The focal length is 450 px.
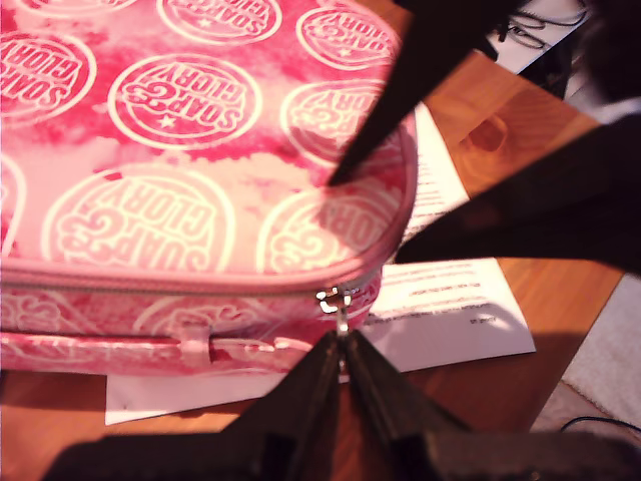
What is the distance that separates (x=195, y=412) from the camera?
0.20m

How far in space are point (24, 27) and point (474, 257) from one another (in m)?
0.19

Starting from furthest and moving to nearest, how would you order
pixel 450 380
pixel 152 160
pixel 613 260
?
pixel 450 380, pixel 152 160, pixel 613 260

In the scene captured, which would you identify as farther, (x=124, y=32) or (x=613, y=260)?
(x=124, y=32)

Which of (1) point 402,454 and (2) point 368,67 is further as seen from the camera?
(2) point 368,67

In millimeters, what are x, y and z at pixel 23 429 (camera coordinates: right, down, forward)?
(-128, 77, 191)

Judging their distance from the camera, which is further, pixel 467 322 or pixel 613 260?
pixel 467 322

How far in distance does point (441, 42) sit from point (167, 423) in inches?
7.18

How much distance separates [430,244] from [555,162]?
1.68 inches

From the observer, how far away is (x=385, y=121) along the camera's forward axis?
12.5cm

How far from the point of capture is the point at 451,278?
0.26m

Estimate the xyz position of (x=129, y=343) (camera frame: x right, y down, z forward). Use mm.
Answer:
(-65, 32, 150)

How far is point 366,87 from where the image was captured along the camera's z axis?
179 mm

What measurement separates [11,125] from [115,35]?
0.06 m

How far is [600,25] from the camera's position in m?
0.10

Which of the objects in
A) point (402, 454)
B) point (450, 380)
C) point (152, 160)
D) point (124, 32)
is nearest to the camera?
point (402, 454)

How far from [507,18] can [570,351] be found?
0.20m

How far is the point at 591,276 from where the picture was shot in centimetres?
26.9

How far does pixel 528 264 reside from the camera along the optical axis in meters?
0.27

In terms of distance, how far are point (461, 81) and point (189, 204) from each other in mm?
294

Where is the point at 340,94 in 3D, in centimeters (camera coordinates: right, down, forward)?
(0.5, -5.9, 17.6)

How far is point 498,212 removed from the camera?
131 mm

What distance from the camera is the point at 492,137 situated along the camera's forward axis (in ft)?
1.08
